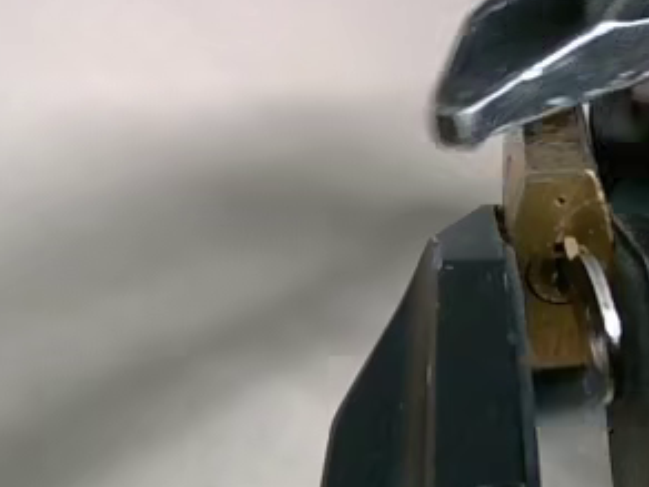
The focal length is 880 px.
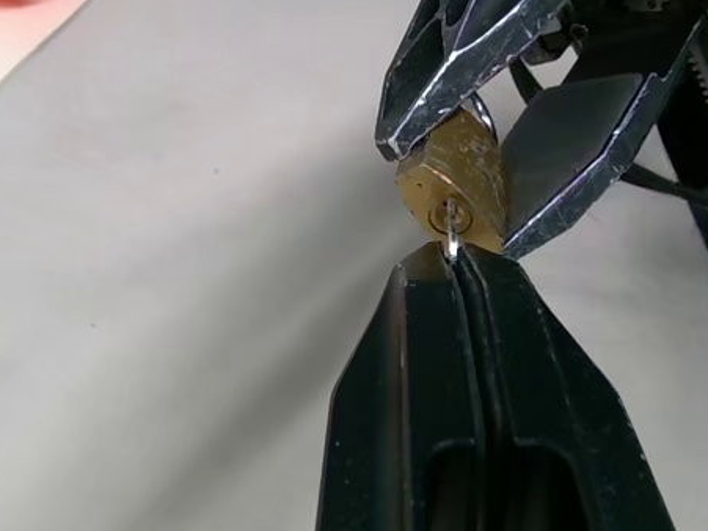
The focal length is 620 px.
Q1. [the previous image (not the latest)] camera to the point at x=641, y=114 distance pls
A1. ~14.0 centimeters

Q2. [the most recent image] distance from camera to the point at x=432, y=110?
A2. ~10.0 centimeters

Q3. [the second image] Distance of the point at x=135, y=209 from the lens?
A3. ~25.5 centimeters

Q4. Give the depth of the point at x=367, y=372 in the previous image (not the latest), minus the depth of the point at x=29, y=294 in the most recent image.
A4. -14.1 centimeters

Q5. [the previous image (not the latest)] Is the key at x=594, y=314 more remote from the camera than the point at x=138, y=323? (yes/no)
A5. No

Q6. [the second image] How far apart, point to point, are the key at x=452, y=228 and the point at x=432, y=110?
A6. ~2.0 centimeters

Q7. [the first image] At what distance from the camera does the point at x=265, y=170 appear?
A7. ~31.8 centimeters

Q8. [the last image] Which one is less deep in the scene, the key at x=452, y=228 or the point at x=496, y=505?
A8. The point at x=496, y=505

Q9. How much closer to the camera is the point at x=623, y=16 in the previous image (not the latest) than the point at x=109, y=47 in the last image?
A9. 23.9 centimeters

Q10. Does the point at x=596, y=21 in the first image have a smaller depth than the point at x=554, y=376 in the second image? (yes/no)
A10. No

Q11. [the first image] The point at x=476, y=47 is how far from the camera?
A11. ~9.2 centimeters

